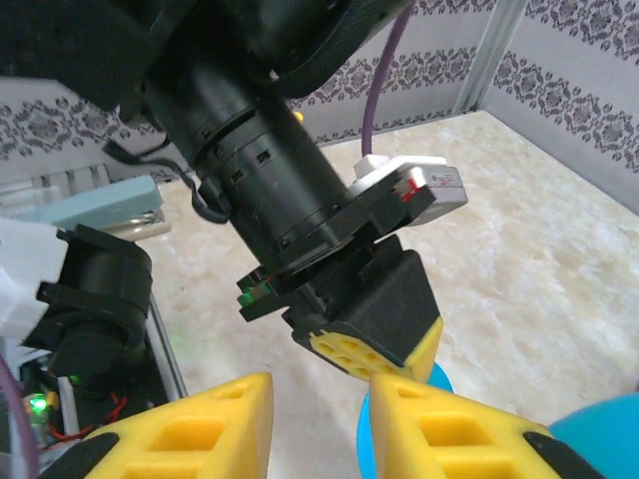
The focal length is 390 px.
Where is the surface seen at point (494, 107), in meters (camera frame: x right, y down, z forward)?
(0.369, -0.288, 0.822)

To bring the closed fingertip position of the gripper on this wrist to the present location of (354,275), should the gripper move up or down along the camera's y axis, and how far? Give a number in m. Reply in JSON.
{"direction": "up", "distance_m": 0.021}

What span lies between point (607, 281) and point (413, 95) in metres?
0.48

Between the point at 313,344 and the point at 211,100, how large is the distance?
122 millimetres

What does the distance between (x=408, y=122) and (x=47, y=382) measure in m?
0.75

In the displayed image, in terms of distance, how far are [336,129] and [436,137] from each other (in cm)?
18.3

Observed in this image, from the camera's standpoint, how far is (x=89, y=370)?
285mm

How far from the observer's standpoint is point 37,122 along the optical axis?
0.48 meters

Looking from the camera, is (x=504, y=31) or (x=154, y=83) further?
(x=504, y=31)

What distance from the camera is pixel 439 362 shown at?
40.7 cm

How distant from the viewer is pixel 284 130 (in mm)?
171

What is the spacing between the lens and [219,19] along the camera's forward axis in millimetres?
168

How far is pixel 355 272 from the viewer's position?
7.02 inches

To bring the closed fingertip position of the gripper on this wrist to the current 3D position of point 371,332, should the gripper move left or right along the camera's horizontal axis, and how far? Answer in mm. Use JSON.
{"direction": "right", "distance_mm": 21}

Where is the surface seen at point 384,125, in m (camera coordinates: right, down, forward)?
(0.132, -0.241, 0.797)

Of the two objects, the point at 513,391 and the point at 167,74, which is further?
the point at 513,391

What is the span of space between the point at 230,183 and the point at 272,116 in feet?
0.11

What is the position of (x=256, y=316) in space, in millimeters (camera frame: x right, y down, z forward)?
(-33, 38, 205)

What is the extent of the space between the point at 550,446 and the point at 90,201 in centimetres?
46.6

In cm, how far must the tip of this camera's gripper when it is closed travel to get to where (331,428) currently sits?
28.9

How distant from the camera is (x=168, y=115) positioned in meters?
0.17

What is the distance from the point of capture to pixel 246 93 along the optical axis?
6.55 inches

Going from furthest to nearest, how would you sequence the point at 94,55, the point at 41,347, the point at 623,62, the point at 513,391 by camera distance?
the point at 623,62 → the point at 513,391 → the point at 41,347 → the point at 94,55

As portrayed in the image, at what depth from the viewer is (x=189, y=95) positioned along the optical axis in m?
0.16

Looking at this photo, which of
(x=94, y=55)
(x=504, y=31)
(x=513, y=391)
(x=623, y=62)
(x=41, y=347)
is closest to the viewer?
(x=94, y=55)

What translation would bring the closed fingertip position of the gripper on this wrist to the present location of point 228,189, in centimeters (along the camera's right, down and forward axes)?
(-4.1, -5.9, 7.8)

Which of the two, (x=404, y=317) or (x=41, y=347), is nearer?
(x=404, y=317)
